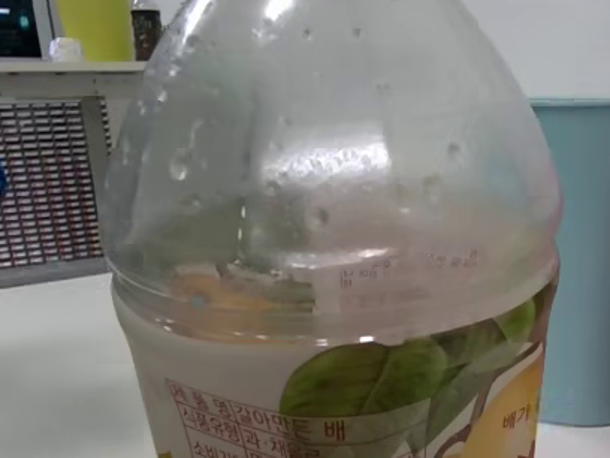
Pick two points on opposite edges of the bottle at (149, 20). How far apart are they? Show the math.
True span ~ 6.6 cm
Endpoints: (132, 22), (160, 19)
Span in the image = sqrt((160 - 132)**2 + (22 - 19)**2) = 28 px
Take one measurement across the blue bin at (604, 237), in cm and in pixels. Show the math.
True span ~ 21.7 cm
Endpoints: (604, 101), (604, 424)
Span in the image = 424 - 101 = 323 px
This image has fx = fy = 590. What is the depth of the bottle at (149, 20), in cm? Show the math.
Distance = focal length * true span / span in the image = 590 * 6.6 / 28 = 139.1 cm
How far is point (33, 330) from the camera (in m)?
0.612
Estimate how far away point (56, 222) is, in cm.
294.0
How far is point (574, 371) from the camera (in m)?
0.400
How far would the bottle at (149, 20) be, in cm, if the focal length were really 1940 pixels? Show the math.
Distance = focal length * true span / span in the image = 1940 * 6.6 / 28 = 457.3 cm
